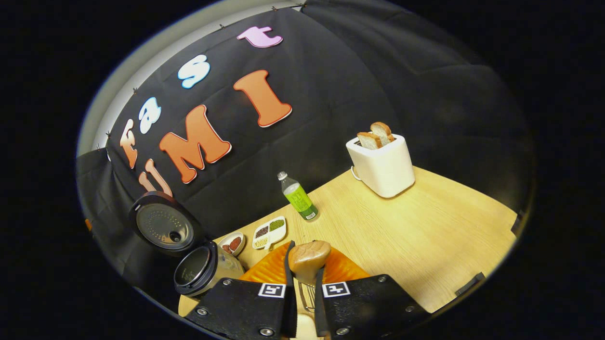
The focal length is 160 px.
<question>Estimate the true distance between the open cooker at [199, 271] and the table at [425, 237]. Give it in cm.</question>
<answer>48.8 centimetres</answer>
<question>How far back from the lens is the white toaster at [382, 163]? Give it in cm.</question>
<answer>32.2 centimetres</answer>
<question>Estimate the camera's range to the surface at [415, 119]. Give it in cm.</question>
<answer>52.7 centimetres</answer>
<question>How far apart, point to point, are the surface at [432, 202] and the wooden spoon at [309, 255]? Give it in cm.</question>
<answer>34.6 centimetres</answer>
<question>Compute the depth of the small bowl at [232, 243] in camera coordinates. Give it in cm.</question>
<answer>57.3 centimetres</answer>
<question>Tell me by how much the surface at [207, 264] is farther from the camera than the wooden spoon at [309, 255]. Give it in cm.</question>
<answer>15.2 centimetres</answer>
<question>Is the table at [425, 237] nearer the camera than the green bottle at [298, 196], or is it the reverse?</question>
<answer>the table</answer>
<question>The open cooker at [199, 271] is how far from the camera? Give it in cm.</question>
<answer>21.1 centimetres</answer>
